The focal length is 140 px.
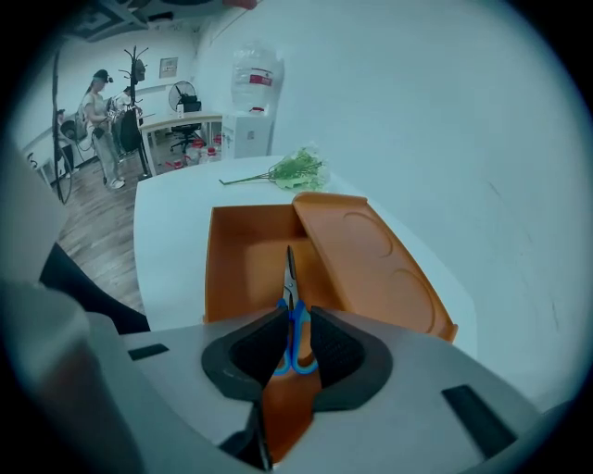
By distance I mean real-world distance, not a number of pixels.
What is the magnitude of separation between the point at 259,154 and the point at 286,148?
23.4 centimetres

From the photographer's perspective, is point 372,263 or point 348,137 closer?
point 372,263

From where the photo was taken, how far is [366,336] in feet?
0.190

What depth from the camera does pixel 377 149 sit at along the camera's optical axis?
0.470m

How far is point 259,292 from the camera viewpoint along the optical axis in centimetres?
15.1

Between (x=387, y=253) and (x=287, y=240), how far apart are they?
0.143 metres

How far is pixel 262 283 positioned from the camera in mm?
158

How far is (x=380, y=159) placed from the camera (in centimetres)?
48.0

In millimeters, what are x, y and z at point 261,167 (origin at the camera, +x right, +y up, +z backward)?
(-100, 192, -355)

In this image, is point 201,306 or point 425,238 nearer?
point 201,306

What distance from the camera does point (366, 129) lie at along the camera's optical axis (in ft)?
1.538

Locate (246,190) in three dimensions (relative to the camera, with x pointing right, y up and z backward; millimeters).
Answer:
(-109, 97, -275)

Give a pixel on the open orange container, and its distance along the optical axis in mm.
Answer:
[243, 255], 176 mm

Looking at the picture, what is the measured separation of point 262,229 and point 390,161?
557 mm

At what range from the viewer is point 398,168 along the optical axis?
16.90 inches

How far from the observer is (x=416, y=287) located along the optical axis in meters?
0.138

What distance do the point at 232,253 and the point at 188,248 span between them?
6.5 cm

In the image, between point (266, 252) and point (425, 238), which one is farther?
point (425, 238)
